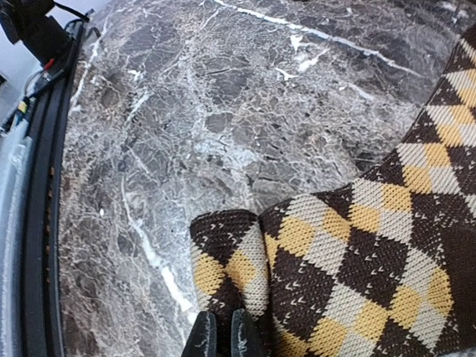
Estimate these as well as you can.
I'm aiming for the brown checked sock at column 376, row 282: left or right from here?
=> Right
